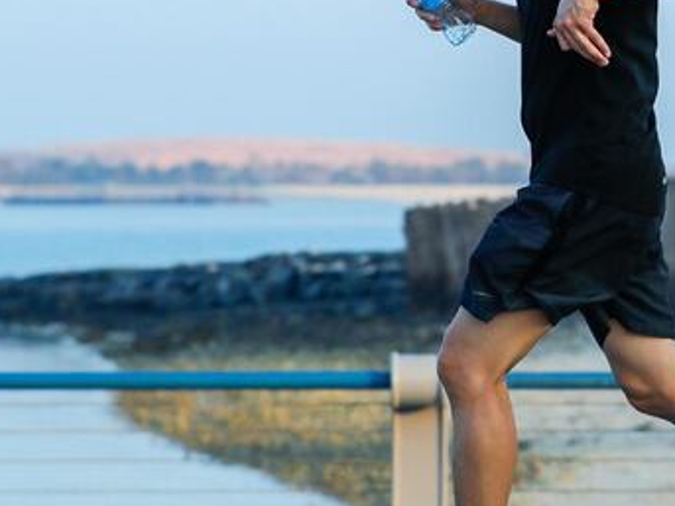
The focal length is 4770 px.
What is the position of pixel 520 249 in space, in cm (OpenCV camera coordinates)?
(40, -1, 1055)

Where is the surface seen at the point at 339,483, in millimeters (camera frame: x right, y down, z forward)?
(24, 2680, 55584)

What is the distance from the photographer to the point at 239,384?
57.9 ft

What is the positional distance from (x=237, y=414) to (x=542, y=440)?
726 inches

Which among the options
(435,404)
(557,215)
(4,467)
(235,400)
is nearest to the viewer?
(557,215)

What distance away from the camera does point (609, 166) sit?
1061 cm

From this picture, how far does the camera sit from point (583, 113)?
10609 millimetres

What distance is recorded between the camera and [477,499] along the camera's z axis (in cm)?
1082

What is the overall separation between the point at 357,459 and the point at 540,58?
48.5 meters

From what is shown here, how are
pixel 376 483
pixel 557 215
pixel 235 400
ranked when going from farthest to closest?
pixel 235 400 → pixel 376 483 → pixel 557 215

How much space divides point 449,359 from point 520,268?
0.30 m

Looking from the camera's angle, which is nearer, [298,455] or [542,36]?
[542,36]

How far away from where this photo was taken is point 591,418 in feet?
197

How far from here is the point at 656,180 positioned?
10.8 meters

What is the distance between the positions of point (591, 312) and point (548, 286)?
28 centimetres

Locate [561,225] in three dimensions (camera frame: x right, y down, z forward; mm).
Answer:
(497, -61, 10567)

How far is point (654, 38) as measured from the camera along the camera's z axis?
10.7 metres

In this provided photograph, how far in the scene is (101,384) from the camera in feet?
59.4

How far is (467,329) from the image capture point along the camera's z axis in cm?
1067

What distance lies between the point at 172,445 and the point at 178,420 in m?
6.57

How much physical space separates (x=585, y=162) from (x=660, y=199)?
38cm

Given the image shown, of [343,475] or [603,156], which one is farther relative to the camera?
[343,475]
